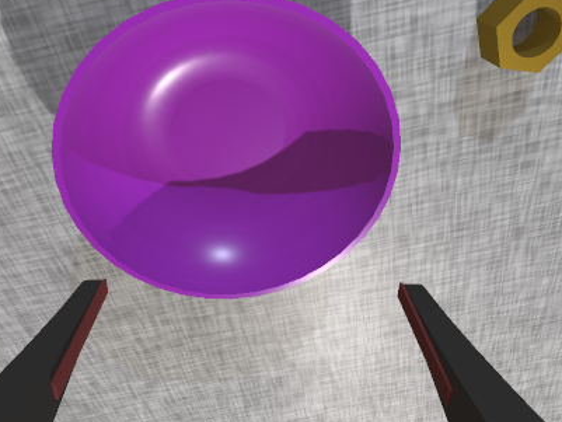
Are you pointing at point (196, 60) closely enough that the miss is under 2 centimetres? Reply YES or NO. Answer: NO
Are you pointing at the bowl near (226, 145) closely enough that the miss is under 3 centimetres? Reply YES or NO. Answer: YES
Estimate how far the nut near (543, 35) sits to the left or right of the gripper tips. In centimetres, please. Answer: 12.7 right
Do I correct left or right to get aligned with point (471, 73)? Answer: right
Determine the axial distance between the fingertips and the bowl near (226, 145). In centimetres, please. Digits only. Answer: 12.1
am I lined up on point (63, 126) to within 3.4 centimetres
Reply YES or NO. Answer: NO
